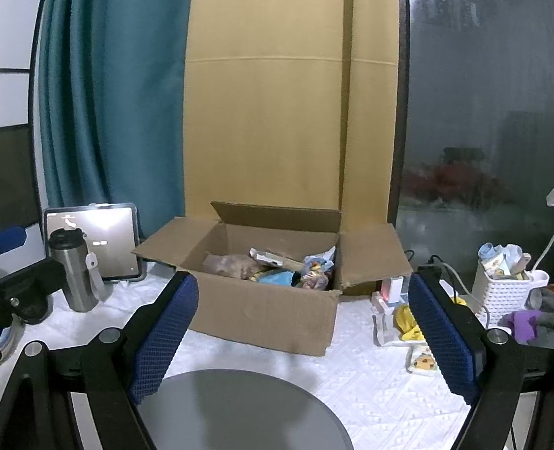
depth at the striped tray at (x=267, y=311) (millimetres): Striped tray not found
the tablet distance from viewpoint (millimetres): 612
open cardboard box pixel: (x=263, y=318)
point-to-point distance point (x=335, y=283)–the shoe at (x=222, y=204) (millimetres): Can't see any shoe
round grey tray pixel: (x=244, y=429)
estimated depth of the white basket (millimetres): 440
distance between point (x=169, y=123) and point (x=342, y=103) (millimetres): 380
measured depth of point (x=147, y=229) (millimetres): 708
